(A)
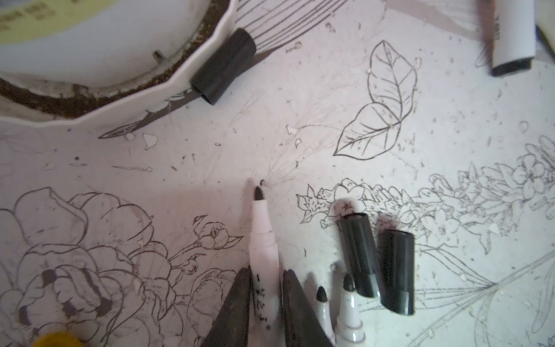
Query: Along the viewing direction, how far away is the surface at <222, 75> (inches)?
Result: 3.6
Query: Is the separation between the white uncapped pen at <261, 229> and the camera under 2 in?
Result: Nope.
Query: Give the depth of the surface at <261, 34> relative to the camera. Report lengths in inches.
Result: 4.1
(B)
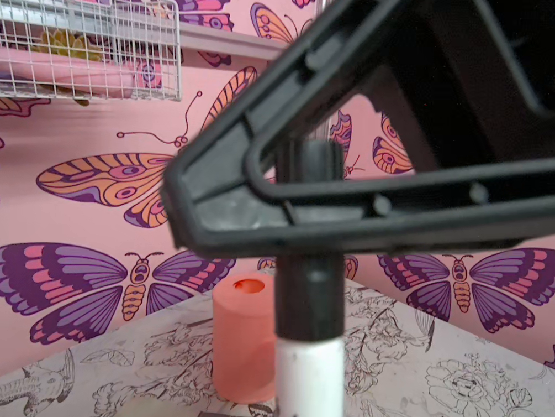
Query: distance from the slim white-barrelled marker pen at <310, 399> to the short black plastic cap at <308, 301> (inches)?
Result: 0.6
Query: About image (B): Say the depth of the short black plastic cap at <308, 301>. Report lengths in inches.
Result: 2.5
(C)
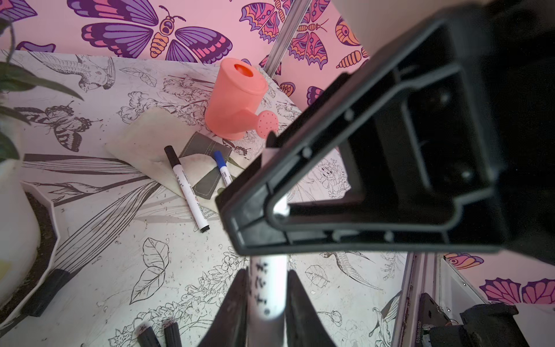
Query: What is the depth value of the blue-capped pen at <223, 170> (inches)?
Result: 13.3
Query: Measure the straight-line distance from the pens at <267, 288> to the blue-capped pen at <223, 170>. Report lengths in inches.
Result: 10.9
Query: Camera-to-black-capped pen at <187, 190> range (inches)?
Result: 11.3
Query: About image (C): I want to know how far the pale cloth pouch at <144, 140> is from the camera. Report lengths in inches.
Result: 12.2
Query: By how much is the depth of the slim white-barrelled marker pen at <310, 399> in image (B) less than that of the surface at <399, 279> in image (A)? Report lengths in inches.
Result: 1.1
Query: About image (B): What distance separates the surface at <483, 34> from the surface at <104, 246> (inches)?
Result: 22.2
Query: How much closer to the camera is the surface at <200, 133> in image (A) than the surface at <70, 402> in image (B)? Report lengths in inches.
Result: 13.4
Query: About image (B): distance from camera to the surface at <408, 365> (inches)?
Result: 20.0
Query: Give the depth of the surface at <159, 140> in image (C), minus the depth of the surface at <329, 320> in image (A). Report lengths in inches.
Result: 9.1
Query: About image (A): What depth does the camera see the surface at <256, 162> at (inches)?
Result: 3.9
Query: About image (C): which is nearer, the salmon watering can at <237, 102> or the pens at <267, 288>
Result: pens
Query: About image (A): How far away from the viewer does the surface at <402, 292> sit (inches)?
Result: 3.5
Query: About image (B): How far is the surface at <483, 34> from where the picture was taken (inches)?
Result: 2.6
